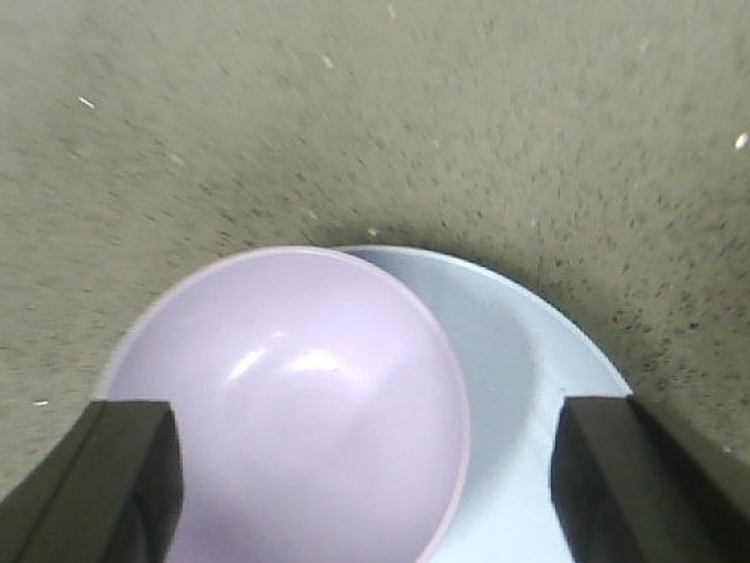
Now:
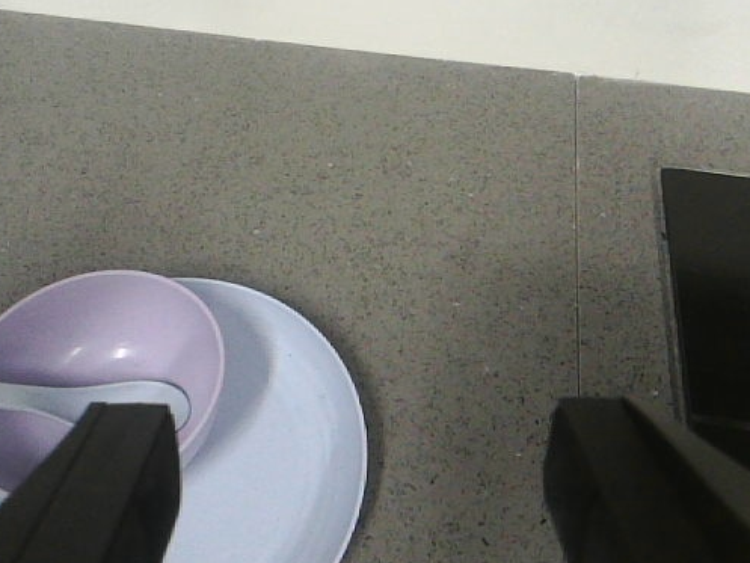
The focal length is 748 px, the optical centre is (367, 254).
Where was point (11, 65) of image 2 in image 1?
out of view
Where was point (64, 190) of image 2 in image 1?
[252, 71]
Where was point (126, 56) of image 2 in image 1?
out of view
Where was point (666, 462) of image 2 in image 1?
on the gripper
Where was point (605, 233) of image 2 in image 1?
out of view
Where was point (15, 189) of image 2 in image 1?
[192, 65]
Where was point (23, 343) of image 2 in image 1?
[190, 337]
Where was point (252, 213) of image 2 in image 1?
[512, 126]
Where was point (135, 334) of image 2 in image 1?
[338, 329]
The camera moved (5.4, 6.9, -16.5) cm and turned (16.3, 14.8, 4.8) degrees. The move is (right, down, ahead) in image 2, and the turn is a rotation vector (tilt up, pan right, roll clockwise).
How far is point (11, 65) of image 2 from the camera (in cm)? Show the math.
Match in image 1: out of view, so can't triangulate
Depth ≈ 61.7 cm
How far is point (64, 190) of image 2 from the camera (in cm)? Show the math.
Match in image 1: (252, 71)
Lens distortion: small
With the camera's turn undone = (252, 71) rotated by (-16.3, -14.8, -4.8) degrees = (39, 302)
Shift in y = 302 - 190 = 112 px
Pixels from centre = 302 - 254 = 48 px
Depth = (focal length × move down - pixels from centre × move ahead) / shift = (748 × 6.9 - 48 × (-16.5)) / 112 = (5161.2 - (-792)) / 112 = 5953.2 / 112 = 53.2 cm
